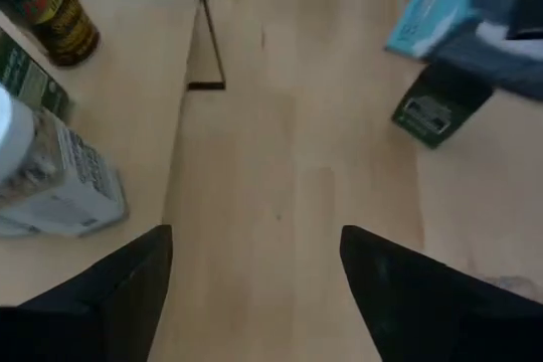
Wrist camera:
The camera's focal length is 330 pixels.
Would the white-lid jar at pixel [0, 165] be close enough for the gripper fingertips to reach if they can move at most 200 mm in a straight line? yes
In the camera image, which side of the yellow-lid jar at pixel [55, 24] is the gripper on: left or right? right
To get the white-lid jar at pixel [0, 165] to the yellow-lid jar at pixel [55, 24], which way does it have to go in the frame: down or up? up
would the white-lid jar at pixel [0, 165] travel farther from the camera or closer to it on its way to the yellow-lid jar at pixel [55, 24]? farther
